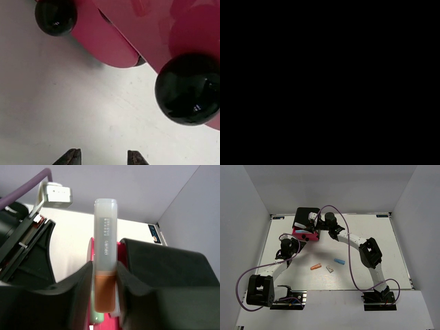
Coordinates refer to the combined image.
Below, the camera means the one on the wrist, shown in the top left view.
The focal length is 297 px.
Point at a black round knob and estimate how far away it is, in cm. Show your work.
Position in the image: (191, 87)
Edge pixels: (176, 58), (207, 120)
Size in pixels = √((207 - 176)² + (120 - 58)²) = 69 px
True size ≈ 2.9 cm
Depth = focal length × true size / size in pixels = 297 × 2.9 / 69 = 12.5 cm
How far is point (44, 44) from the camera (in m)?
0.251
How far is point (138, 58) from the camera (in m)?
0.265
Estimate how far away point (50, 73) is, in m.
0.258
